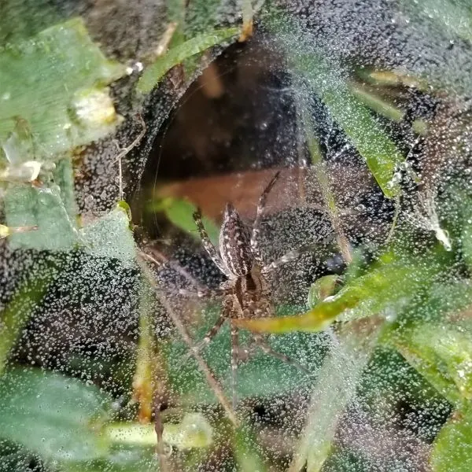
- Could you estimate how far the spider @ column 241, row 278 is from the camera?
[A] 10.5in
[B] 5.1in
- [B]
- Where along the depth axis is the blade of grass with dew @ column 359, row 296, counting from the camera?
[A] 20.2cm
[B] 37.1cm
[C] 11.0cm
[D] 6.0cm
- [C]
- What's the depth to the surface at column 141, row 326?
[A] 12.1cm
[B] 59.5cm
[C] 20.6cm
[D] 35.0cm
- [A]
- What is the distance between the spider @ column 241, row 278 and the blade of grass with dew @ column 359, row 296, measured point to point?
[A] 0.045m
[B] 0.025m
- [B]
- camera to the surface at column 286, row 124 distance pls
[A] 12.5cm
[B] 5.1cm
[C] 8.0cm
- [A]
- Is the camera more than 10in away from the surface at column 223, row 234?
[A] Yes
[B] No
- [B]
